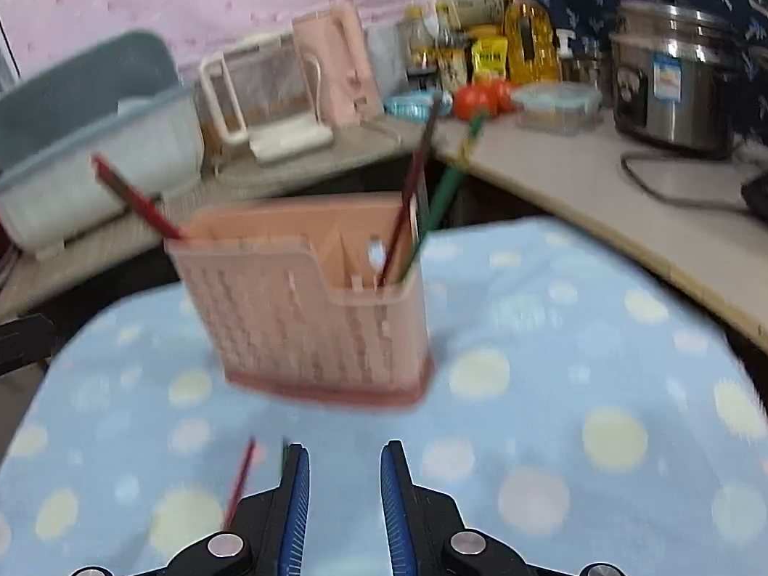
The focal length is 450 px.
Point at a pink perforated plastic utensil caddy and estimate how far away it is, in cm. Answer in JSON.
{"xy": [278, 277], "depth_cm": 29.2}
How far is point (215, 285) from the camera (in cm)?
32.2
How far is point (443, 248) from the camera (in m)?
0.511
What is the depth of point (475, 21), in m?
0.908
